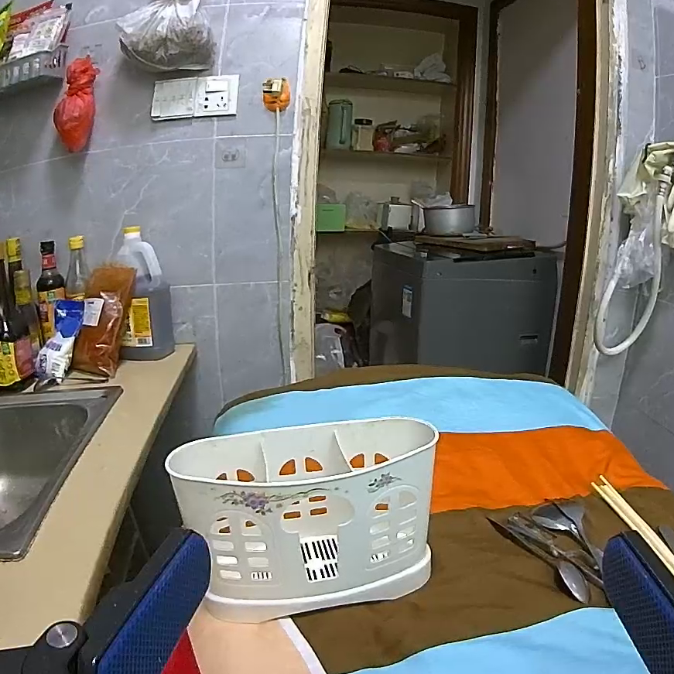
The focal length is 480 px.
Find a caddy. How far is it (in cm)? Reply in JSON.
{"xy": [307, 517], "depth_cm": 29.2}
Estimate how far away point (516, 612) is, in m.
0.331
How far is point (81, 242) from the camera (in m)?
0.735
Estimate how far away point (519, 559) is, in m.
0.388
